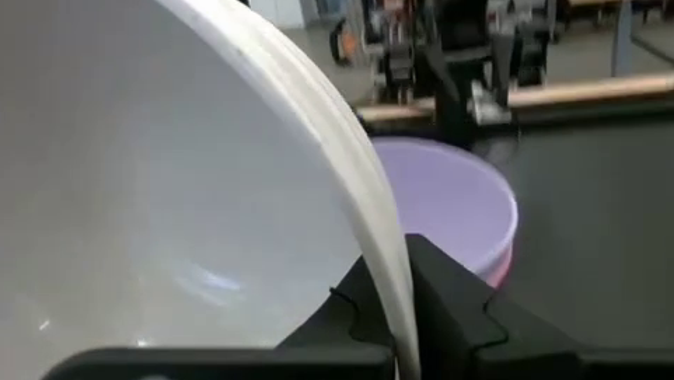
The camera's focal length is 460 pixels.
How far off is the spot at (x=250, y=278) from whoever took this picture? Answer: Around 14.5 cm.
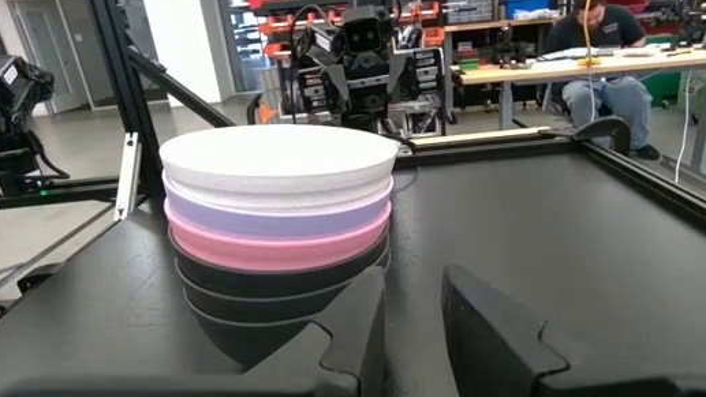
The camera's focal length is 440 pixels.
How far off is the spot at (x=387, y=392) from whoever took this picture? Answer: Around 29.0 cm.
